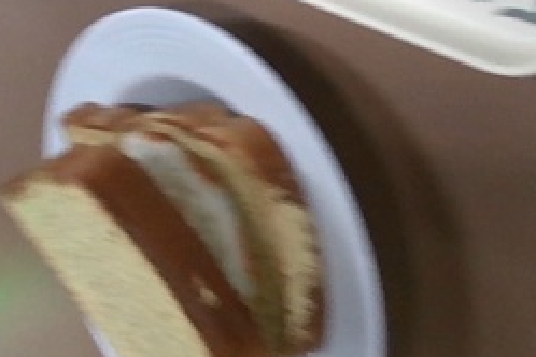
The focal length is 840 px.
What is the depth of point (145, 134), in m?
0.341
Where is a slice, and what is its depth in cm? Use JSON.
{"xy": [119, 246], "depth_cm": 29.9}
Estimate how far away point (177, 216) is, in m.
0.306
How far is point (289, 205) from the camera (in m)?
0.305
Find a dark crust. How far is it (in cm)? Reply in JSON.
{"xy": [119, 183], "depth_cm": 29.8}
